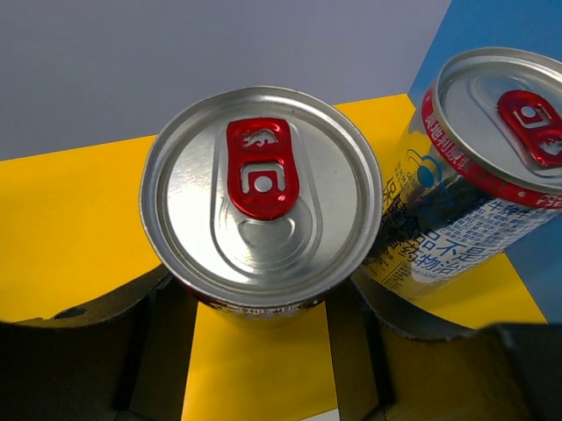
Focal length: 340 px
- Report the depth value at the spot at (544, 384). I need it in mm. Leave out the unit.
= 31
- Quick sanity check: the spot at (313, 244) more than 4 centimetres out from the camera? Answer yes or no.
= yes
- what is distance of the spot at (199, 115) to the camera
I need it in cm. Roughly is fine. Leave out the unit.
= 10
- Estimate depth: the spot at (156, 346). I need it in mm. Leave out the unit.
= 88
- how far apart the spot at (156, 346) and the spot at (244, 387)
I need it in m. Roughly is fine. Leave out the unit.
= 0.10
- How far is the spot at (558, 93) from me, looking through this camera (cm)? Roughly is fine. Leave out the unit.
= 10
